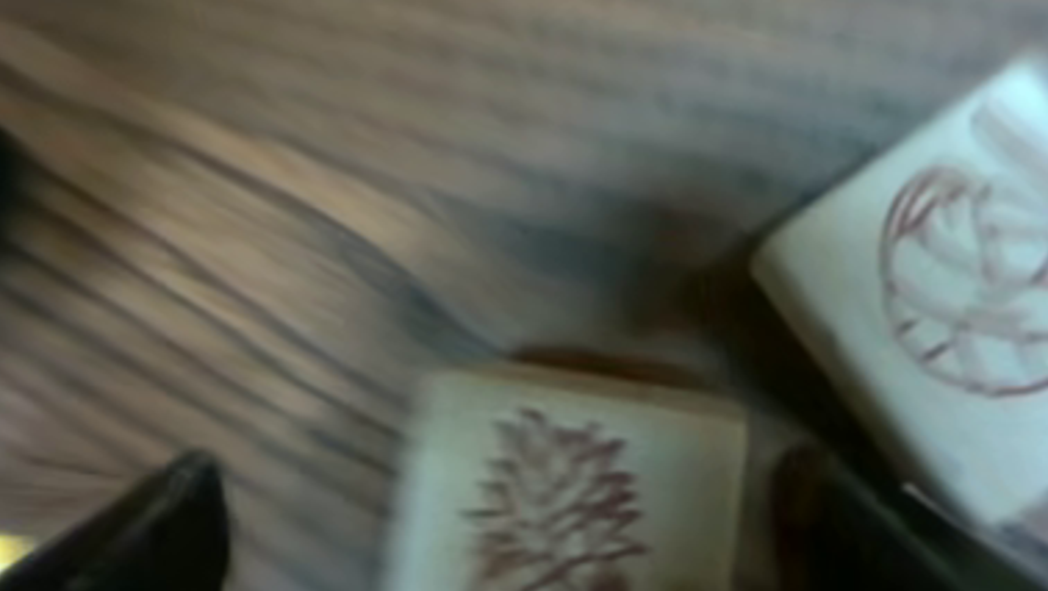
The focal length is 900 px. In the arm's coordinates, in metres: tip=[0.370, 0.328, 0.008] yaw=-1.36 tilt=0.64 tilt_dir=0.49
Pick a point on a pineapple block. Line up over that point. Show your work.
Pineapple block: at (564, 481)
Spot straight below the gripper: (511, 501)
Gap right in the picture: about 0.007 m
Gap up in the picture: about 0.005 m
Picture right, in the arm's axes = (cos(yaw), sin(yaw)) = (cos(-1.36), sin(-1.36)) = (0.209, -0.978)
Picture up, in the arm's axes = (-sin(yaw), cos(yaw)) = (0.978, 0.209)
Move = gap right * picture right + gap up * picture up = 0.007 * (0.209, -0.978) + 0.005 * (0.978, 0.209) = (0.006, -0.006) m
Goal = tip + move = (0.370, 0.328) + (0.006, -0.006) = (0.376, 0.322) m
Distance to move = sqrt(0.006^2 + (-0.006)^2) = 0.008 m
Lined up already (within 0.02 m)? 0.008 < 0.02, so yes
